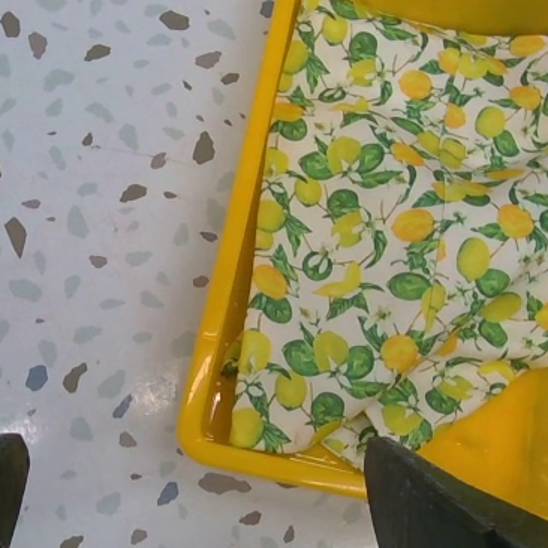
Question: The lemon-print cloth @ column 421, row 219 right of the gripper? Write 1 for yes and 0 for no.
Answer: 1

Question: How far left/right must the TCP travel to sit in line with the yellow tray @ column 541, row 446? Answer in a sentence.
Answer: The left-right offset of the yellow tray with respect to the end effector is 21.0 cm right.

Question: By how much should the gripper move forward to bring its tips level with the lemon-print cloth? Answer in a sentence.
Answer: The approach-axis offset between the TCP and the lemon-print cloth is 20.6 cm.

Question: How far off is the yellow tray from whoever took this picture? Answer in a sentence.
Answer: The z-distance from the camera to the yellow tray is 37.1 cm.

